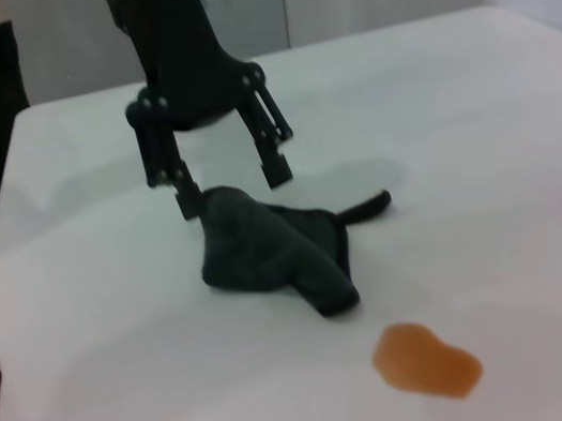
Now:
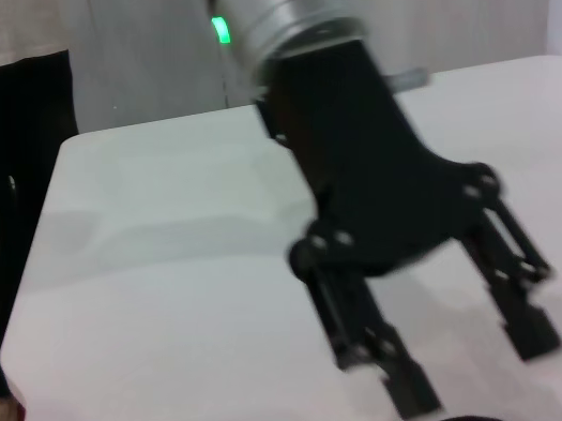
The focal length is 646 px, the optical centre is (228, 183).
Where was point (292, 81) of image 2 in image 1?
moved
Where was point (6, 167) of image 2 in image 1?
out of view
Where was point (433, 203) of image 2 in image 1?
moved
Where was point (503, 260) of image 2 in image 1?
moved
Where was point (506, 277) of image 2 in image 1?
moved
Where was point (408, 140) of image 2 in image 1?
moved
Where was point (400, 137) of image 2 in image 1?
moved
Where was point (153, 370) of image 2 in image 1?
[120, 320]
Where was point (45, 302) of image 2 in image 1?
[10, 268]
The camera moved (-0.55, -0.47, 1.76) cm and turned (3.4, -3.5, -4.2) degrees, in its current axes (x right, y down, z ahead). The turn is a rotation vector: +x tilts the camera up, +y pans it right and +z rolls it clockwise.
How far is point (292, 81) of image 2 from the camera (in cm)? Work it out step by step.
In image 1: it moved, so can't triangulate
Depth ~ 28.0 cm
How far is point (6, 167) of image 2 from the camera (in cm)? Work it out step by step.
In image 1: out of view, so can't triangulate
Depth ~ 130.8 cm
